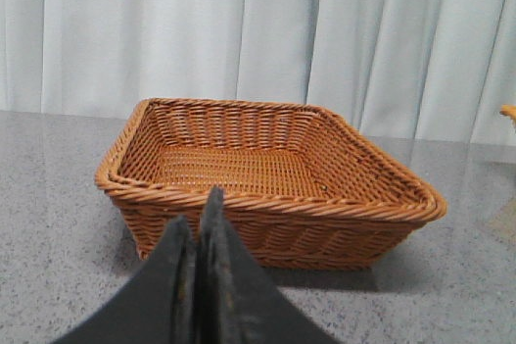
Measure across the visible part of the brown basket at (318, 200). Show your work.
Real span ~ 23.8 cm
Edge pixels: (96, 174), (437, 193)
Span in the image = sqrt((437 - 96)**2 + (193 - 174)**2) = 342 px
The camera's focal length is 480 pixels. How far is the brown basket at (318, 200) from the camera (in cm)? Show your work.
Depth = focal length * real span / span in the image = 480 * 23.8 / 342 = 33.4 cm
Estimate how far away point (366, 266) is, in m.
0.357
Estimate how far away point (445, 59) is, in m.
0.772
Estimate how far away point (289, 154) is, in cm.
60.2
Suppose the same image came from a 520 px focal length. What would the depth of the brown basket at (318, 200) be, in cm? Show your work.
Depth = focal length * real span / span in the image = 520 * 23.8 / 342 = 36.2 cm
